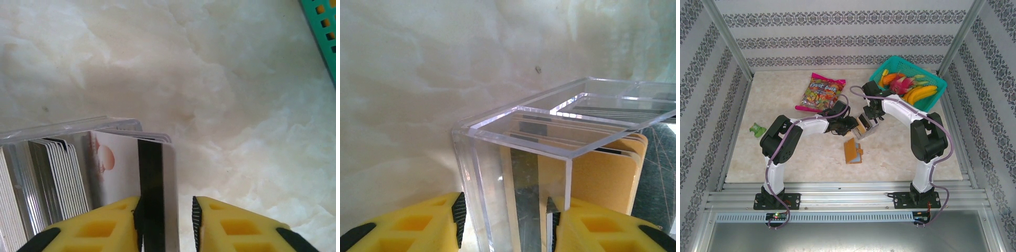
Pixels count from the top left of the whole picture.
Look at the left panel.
* **required gripper move to reach the end card seen at (152, 183):** 0.007 m left / 0.016 m up / 0.004 m back
